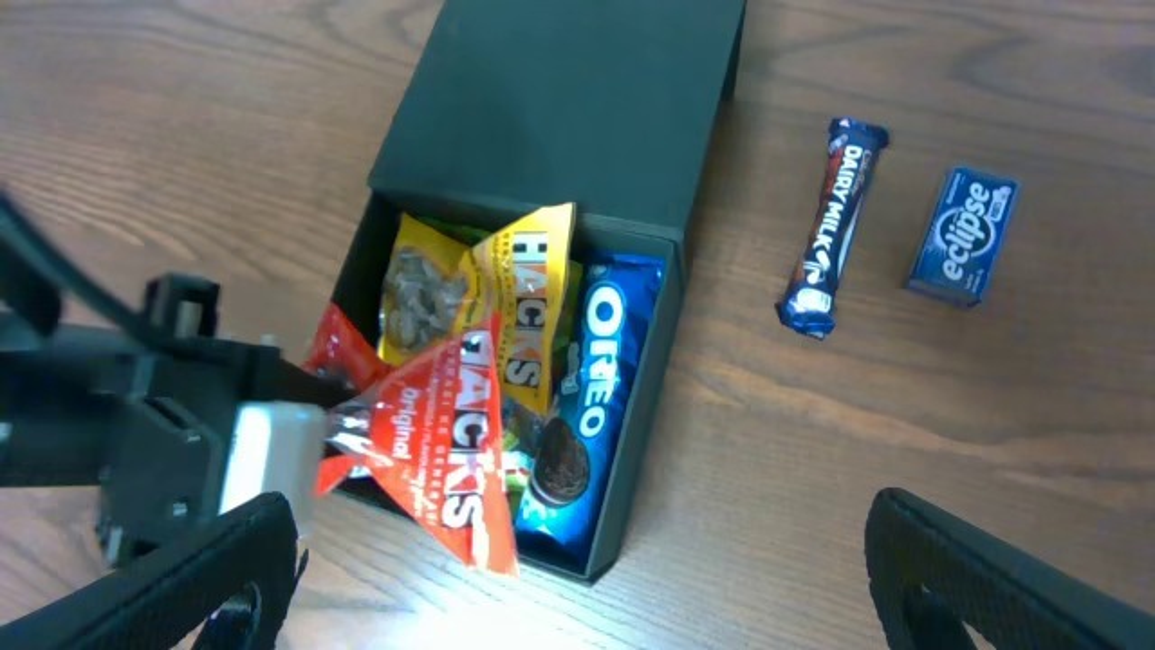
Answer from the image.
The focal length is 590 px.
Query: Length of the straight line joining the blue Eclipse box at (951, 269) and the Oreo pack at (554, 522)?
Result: ~10.5 inches.
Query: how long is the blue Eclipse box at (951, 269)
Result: ~3.1 inches.
